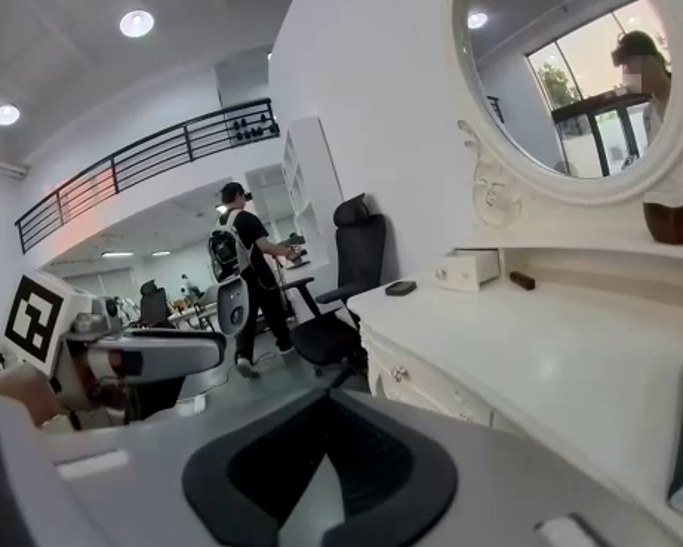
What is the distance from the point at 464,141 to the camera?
21.07 inches

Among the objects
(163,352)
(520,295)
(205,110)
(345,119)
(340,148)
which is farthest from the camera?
(205,110)

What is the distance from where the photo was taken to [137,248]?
3.593m

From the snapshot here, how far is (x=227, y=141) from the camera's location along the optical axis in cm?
324.0

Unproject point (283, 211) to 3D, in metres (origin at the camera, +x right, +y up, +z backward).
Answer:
(-1.028, 1.125, -3.869)

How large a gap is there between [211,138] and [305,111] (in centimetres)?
244.4

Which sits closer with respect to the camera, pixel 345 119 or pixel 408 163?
pixel 408 163

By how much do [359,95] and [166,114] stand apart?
4147 millimetres

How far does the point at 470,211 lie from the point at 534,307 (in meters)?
0.437

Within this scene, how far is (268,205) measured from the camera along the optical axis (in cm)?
379.0

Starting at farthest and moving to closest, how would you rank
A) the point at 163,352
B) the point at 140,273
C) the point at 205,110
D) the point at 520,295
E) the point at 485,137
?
the point at 140,273
the point at 205,110
the point at 485,137
the point at 520,295
the point at 163,352

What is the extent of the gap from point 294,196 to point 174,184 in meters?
2.405

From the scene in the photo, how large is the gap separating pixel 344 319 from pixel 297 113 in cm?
219.4

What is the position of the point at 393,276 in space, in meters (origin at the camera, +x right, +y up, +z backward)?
(0.305, -0.017, -1.304)

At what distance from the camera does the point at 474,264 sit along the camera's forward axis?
434mm

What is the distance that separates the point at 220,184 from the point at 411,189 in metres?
3.444

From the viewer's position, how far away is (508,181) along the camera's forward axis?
46.8 cm

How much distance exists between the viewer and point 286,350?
2163mm

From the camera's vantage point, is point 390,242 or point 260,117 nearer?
point 390,242

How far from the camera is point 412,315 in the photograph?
448mm

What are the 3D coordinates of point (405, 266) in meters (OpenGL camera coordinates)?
(0.332, 0.039, -1.149)

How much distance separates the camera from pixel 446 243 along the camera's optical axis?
81.1 cm

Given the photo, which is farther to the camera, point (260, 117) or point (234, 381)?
point (260, 117)
